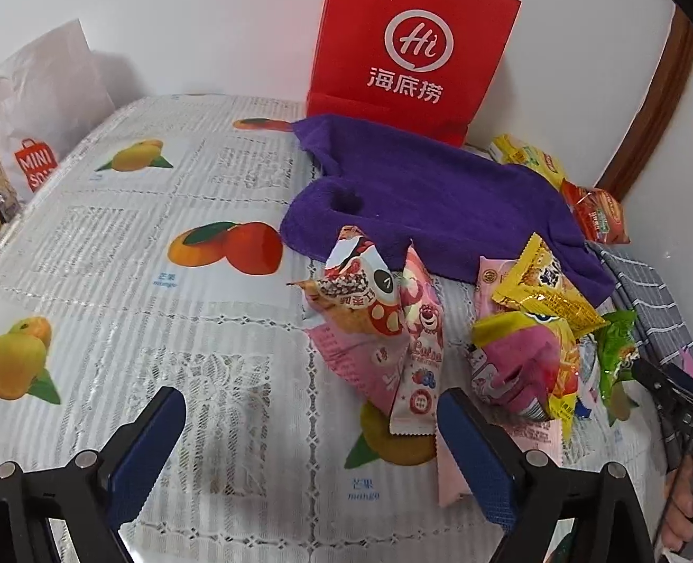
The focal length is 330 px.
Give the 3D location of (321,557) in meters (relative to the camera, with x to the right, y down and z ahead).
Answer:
(-0.007, 0.123, 0.106)

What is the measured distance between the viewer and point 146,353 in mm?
151

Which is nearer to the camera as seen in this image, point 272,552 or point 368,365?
point 272,552

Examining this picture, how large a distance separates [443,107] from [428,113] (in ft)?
0.074

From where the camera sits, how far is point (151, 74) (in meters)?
0.370

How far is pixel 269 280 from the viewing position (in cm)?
20.5

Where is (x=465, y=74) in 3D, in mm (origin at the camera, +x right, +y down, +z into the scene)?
(158, -262, 332)

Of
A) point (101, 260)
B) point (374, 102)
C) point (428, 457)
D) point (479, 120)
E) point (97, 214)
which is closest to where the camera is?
point (428, 457)

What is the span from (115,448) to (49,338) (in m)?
0.142

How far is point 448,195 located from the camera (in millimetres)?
342

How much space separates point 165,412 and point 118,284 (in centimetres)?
13.3

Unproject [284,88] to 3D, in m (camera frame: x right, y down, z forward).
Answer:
(-0.088, -0.304, 0.438)

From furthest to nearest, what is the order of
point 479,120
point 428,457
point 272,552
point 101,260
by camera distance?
point 479,120
point 101,260
point 428,457
point 272,552

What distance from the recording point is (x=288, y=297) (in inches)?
7.88

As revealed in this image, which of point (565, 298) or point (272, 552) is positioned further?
point (565, 298)

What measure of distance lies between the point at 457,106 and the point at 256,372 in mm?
402

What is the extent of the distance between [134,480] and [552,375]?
199mm

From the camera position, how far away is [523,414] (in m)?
0.153

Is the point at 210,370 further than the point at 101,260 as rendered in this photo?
No

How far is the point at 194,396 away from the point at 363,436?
0.294 feet

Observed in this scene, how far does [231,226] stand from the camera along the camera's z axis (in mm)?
230

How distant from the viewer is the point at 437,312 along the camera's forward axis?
19.7 centimetres

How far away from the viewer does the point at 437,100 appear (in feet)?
1.187
